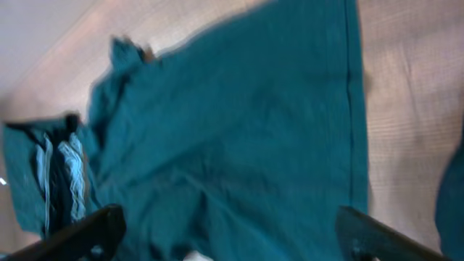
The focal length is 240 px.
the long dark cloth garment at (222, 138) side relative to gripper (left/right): left
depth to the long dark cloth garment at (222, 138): 32.1cm
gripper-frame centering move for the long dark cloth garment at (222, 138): left 1.1cm; down 7.3cm
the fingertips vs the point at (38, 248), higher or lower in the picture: higher
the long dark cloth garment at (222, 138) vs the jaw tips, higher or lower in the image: higher
